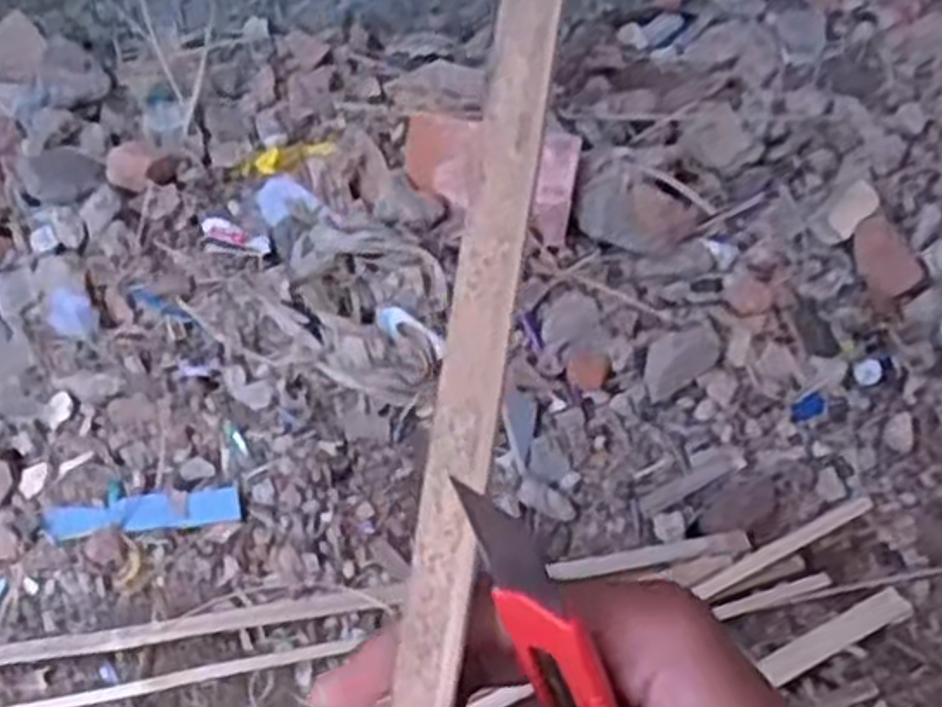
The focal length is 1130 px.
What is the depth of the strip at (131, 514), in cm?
113.6
